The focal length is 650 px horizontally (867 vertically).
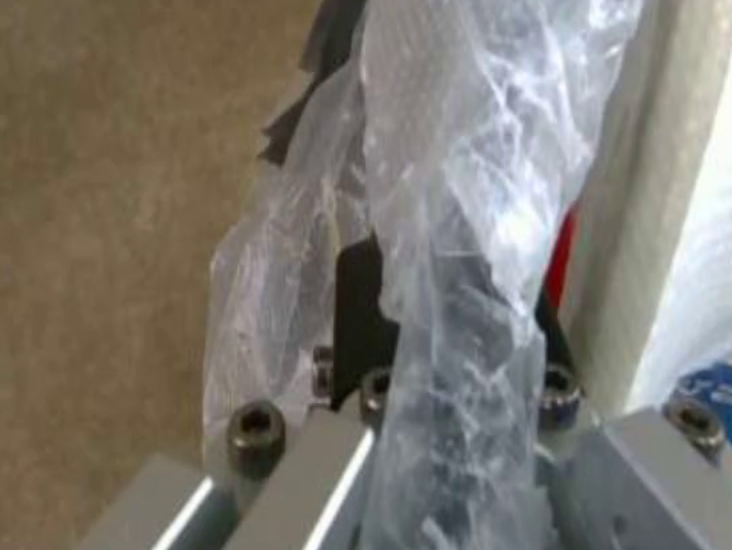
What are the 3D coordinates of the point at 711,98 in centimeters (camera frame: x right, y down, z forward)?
(5.6, -2.2, 10.5)

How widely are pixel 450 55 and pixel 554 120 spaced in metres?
0.02

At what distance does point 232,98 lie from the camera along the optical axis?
0.57 meters

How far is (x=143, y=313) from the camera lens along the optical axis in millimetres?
510

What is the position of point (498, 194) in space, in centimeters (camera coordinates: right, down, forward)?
(2.0, -0.9, 9.8)

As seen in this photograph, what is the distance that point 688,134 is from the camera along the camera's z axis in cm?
10.7

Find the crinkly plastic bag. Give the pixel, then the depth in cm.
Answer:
[471, 100], 9.7 cm

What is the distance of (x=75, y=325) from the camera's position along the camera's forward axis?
49.0 cm

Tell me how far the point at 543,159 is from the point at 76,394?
1.493 feet

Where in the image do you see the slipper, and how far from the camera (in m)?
(711, 152), 0.109 m

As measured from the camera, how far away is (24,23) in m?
0.50

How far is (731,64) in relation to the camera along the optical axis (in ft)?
0.34

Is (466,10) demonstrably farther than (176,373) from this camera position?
No

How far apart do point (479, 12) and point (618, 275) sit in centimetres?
4.4

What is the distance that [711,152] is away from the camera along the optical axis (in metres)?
0.11

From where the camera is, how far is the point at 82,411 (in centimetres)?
47.6

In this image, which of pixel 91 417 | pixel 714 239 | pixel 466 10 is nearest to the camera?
pixel 466 10

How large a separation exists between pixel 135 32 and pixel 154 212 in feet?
0.39

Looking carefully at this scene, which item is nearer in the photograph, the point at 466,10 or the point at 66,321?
the point at 466,10
